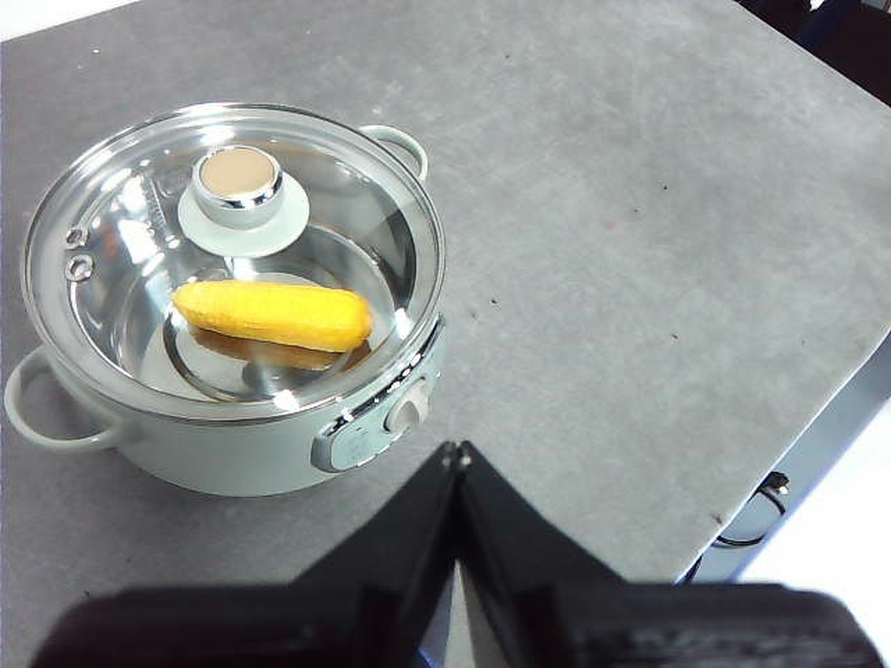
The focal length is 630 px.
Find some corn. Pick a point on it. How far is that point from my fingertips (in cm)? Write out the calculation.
Where the fingertips would meet: at (455, 462), depth ≈ 13.3 cm
Corn: at (311, 316), depth ≈ 42.7 cm
Forward = object depth − fingertip depth = 42.7 − 13.3 = 29.4 cm
Right of the fingertips ≈ -9.8 cm
Down from the fingertips ≈ -3.9 cm
Straight-line distance = √(forward² + right² + down²) = √(29.4² + (-9.8)² + (-3.9)²) = 31.2 cm
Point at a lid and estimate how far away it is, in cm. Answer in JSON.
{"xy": [137, 221], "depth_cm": 41.6}
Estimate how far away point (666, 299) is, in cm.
58.3
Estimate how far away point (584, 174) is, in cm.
65.3
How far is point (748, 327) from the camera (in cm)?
57.9
